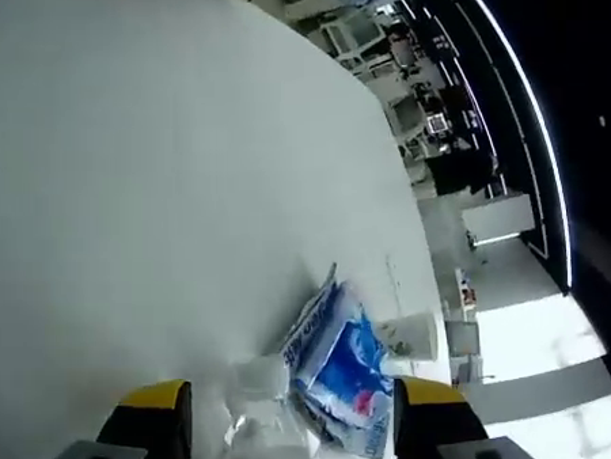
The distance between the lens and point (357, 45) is 2343 mm.
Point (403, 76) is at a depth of 4735 mm.
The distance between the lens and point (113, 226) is 120 mm.
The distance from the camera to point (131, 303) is 118 mm.
